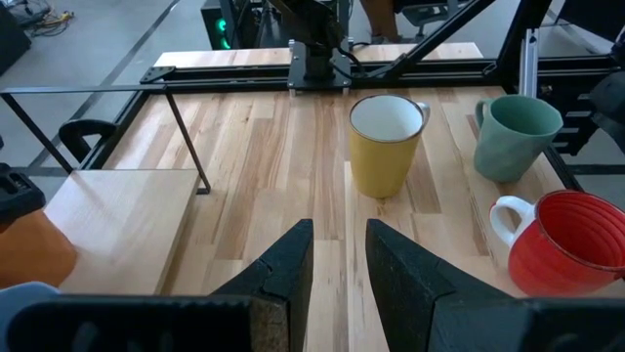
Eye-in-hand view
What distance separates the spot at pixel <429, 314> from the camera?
Roughly 6.2 centimetres from the viewpoint.
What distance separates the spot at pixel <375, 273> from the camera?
Roughly 9.4 centimetres from the viewpoint.
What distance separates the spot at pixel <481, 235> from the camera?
Roughly 40.9 centimetres from the viewpoint.
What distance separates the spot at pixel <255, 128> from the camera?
Roughly 58.1 centimetres from the viewpoint.
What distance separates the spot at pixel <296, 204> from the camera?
Roughly 45.9 centimetres from the viewpoint.
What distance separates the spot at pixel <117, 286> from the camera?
Roughly 34.0 centimetres from the viewpoint.
